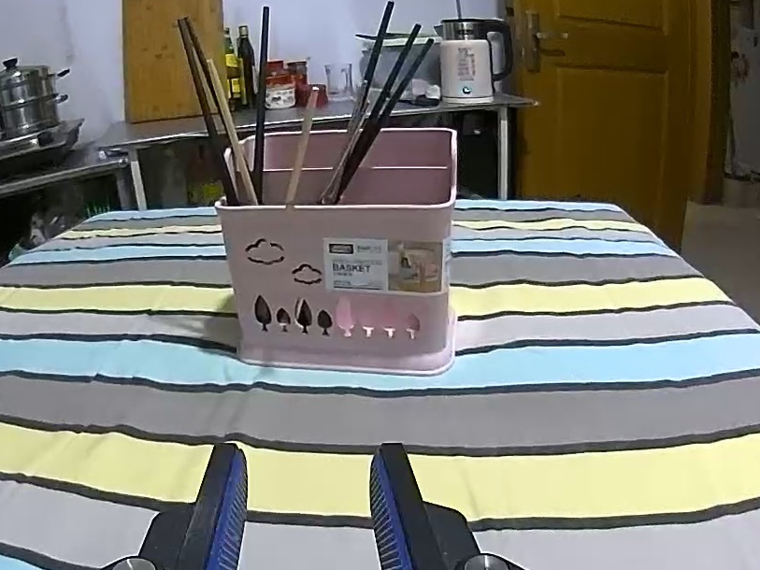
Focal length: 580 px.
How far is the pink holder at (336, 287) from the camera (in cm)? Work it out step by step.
Real span ≈ 13.7 cm
Opposite edges: (227, 248), (449, 251)
Span in pixels = √((449 - 227)² + (251 - 248)²) = 222 px
Distance from the camera = focal length × real span / span in pixels = 580 × 13.7 / 222 = 35.8 cm
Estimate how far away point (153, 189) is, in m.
1.593
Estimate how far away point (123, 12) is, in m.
1.525
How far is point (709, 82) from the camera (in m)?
2.434
